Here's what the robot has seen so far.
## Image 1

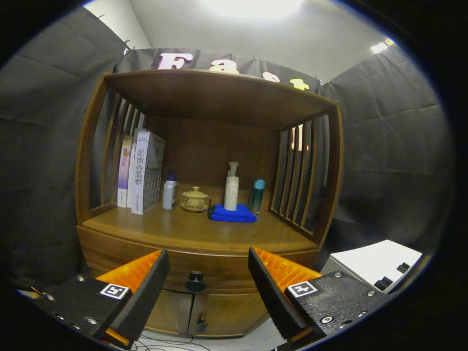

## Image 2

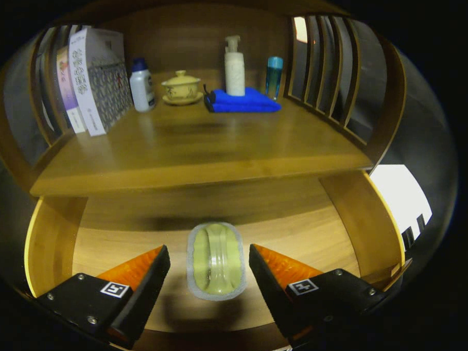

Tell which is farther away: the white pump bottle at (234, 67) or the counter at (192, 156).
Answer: white pump bottle
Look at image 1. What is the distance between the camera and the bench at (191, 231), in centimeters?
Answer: 35
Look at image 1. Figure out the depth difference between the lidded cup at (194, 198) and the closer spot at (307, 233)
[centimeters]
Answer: 10
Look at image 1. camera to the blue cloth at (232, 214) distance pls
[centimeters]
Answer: 48
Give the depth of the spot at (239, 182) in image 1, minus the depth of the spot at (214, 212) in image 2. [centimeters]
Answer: 38
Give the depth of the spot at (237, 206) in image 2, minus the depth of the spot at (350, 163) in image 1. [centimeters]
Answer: -72
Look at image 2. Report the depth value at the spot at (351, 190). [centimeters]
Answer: 25
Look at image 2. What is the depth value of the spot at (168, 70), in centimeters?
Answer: 32
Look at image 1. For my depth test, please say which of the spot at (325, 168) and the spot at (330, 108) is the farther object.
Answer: spot at (325, 168)
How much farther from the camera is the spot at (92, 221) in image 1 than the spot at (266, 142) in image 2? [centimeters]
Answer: 4
